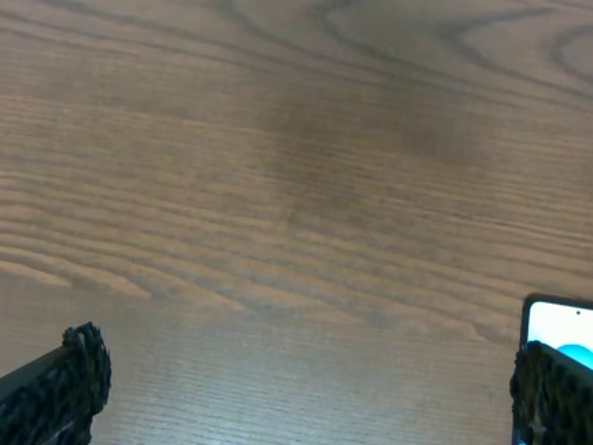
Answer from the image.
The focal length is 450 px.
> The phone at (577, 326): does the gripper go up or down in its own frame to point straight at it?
down
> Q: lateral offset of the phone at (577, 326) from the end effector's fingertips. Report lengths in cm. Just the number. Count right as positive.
+19.5
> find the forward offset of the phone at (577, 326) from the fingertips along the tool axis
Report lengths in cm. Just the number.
18.3
